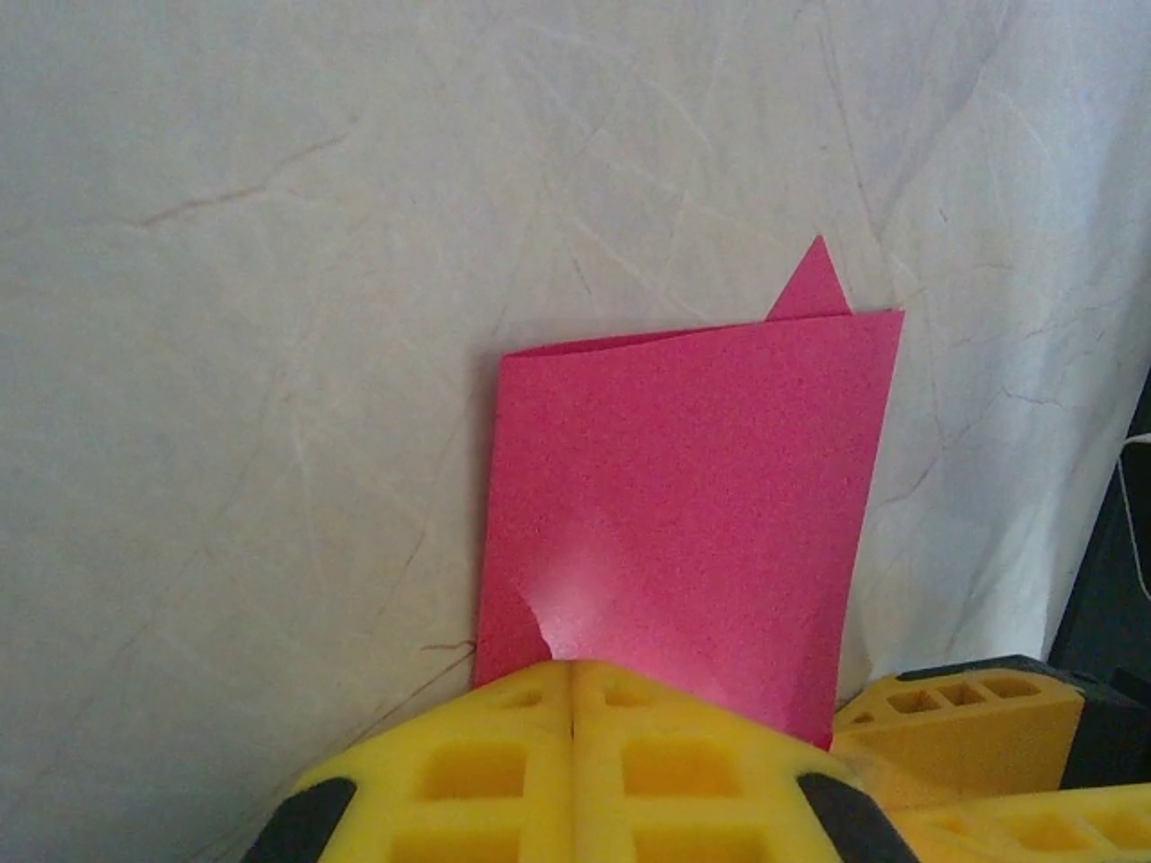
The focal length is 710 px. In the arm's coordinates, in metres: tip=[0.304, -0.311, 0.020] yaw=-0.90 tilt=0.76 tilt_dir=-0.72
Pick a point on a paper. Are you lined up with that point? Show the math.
Paper: pixel (693, 486)
Where the gripper would land if lowered straight down: (560, 693)
Error right in the picture ≈ 0.023 m
Error up in the picture ≈ 0.024 m
Picture right, in the arm's axes = (cos(yaw), sin(yaw)) = (cos(-0.90), sin(-0.90)) = (0.622, -0.783)
Picture up, in the arm's axes = (-sin(yaw), cos(yaw)) = (0.783, 0.622)
Move = error right × picture right + error up × picture up = 0.023 × (0.622, -0.783) + 0.024 × (0.783, 0.622) = (0.033, -0.003) m
Goal = tip + move = (0.304, -0.311) + (0.033, -0.003) = (0.337, -0.314) m
Length of the move = √(0.033² + (-0.003)²) = 0.033 m
Lined up (within 0.02 m)? 0.033 ≥ 0.02, so no
